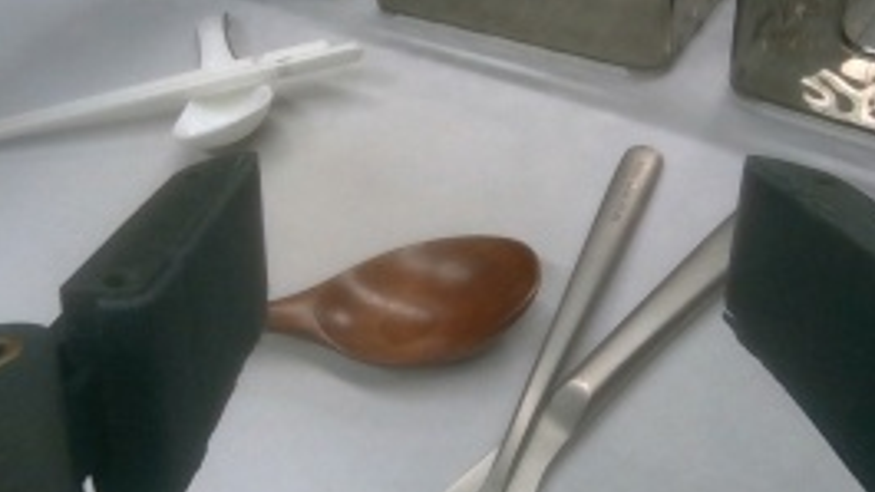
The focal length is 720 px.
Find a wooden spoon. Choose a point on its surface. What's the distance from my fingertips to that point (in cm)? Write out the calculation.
Where the fingertips would meet: pixel (488, 191), depth ≈ 11.2 cm
Wooden spoon: pixel (414, 308), depth ≈ 19.6 cm
Forward = object depth − fingertip depth = 19.6 − 11.2 = 8.4 cm
Right of the fingertips ≈ -1.4 cm
Down from the fingertips ≈ 3.7 cm
Distance = √(forward² + right² + down²) = √(8.4² + (-1.4)² + 3.7²) = 9.3 cm
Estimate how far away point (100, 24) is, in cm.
40.4
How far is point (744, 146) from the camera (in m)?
0.24
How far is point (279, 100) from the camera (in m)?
0.31
